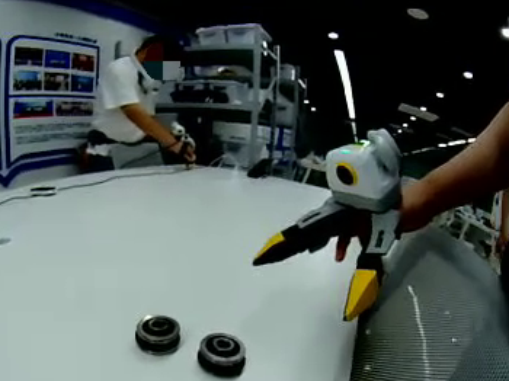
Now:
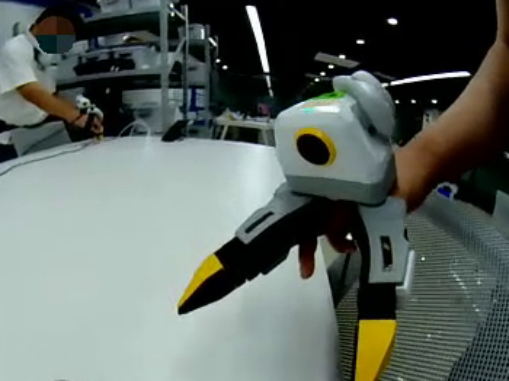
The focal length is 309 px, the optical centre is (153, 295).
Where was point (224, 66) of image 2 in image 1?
[312, 108]
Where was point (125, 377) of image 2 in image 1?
[203, 325]
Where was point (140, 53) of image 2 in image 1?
[233, 88]
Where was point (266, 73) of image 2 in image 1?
[352, 119]
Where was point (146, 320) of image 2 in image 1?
[221, 297]
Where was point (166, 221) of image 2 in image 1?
[244, 240]
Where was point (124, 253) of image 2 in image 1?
[209, 256]
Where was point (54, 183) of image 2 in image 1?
[152, 197]
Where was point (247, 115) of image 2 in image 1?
hidden
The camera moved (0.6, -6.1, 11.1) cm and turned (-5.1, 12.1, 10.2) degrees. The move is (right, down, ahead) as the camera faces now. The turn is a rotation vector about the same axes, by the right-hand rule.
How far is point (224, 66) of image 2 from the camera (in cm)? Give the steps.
Match in image 1: (312, 108)
Lens distortion: too large to triangulate
Depth by eye: about 388.5 cm
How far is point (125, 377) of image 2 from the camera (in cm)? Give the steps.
Match in image 1: (203, 325)
Lens distortion: small
With the camera's turn undone = (203, 325) rotated by (5.1, -12.1, -10.2) degrees = (140, 294)
Disparity in y = 294 - 377 = -83 px
Pixels from centre = 294 - 295 = -1 px
Depth = (focal length * move down - pixels from centre * move ahead) / disparity = (309 * (-6.1) - (-1) * 11.1) / (-83) = (-1884.9 - (-11.1)) / (-83) = -1873.8 / (-83) = 22.6 cm
